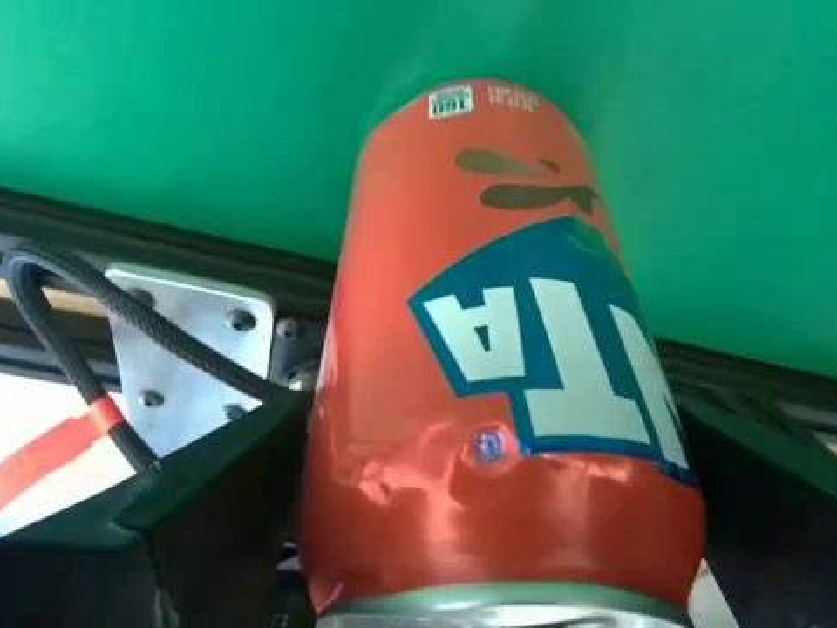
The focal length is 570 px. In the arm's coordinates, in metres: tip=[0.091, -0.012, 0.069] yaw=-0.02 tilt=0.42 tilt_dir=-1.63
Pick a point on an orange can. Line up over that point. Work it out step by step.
Orange can: at (490, 374)
Going straight down, the gripper lands at: (473, 197)
Error right in the image ≈ -0.002 m
Error up in the image ≈ 0.031 m, after correcting for the viewing angle (in raw pixels, the point is below the landing spot)
Image right, in the arm's axes = (cos(yaw), sin(yaw)) = (cos(-0.02), sin(-0.02)) = (1.000, -0.020)
Image up, in the arm's axes = (-sin(yaw), cos(yaw)) = (0.020, 1.000)
Move = error right × image right + error up × image up = -0.002 × (1.000, -0.020) + 0.031 × (0.020, 1.000) = (-0.001, 0.031) m
Target = tip + move = (0.091, -0.012) + (-0.001, 0.031) = (0.090, 0.019) m
Length of the move = √((-0.001)² + 0.031²) = 0.031 m
Lined up already (within 0.02 m)? 0.031 ≥ 0.02, so no
